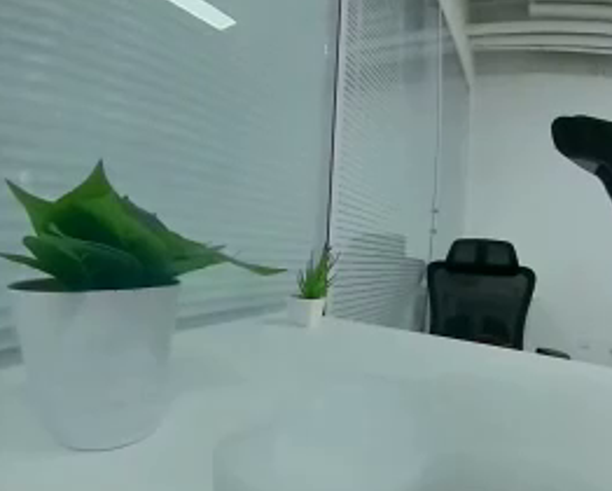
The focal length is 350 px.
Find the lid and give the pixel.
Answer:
(318, 438)

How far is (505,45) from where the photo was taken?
2.457 m

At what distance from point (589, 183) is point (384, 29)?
89.39 inches

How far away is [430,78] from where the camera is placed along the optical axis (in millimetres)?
1605

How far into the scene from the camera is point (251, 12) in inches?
23.84

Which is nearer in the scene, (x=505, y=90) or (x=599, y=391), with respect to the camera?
(x=599, y=391)

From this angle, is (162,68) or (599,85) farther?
(599,85)

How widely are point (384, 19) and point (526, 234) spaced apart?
6.914 feet

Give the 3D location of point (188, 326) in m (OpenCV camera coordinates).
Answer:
(-0.181, 0.118, 0.515)

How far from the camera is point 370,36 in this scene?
1012 millimetres

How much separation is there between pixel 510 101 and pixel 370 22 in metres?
2.290

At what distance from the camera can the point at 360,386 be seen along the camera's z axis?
0.983 feet

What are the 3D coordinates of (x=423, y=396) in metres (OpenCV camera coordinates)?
(0.105, 0.130, 0.281)

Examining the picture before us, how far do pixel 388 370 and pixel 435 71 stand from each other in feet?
5.777

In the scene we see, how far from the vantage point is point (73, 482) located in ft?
0.449

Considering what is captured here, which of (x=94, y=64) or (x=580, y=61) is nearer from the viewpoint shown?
(x=94, y=64)

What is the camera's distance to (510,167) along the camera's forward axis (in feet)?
8.578

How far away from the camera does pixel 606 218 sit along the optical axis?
2240mm
